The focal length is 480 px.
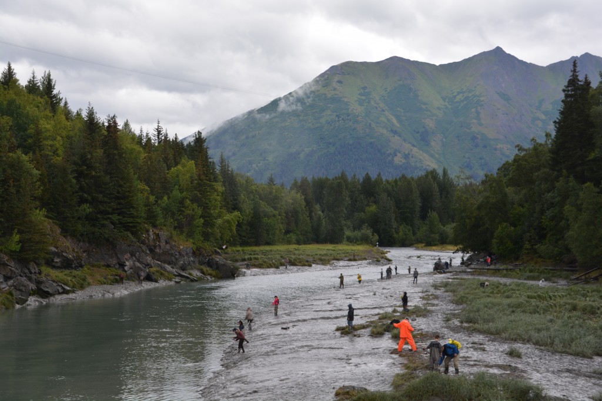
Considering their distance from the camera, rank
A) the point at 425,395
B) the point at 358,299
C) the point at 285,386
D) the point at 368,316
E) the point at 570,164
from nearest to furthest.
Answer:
the point at 425,395
the point at 285,386
the point at 368,316
the point at 358,299
the point at 570,164

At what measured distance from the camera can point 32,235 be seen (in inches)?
2103

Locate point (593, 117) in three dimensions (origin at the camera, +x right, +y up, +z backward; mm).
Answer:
(36557, 10361, -60219)

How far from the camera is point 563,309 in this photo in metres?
35.9

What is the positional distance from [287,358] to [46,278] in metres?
38.4

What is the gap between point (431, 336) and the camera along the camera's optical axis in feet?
102

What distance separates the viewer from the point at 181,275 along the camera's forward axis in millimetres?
79188

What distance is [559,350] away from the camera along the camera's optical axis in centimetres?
2638

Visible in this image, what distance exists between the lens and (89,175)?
240 ft

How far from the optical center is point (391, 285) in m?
68.4

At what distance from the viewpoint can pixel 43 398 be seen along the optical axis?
21562 mm

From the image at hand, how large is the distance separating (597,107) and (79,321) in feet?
205

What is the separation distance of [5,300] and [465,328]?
42.5 meters

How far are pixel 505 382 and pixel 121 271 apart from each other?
60.1m

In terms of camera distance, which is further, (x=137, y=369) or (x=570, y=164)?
(x=570, y=164)

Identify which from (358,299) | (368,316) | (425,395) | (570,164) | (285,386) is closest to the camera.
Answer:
(425,395)

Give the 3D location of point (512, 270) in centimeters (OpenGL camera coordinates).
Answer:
(3252, -1085, -7412)

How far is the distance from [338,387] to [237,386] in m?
5.26

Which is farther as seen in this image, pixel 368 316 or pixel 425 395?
pixel 368 316

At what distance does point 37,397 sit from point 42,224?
40.1m

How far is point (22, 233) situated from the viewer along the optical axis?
174 feet

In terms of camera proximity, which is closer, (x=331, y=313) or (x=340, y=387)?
(x=340, y=387)

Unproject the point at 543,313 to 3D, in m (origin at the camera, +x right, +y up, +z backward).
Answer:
(17.84, -8.35, -35.44)
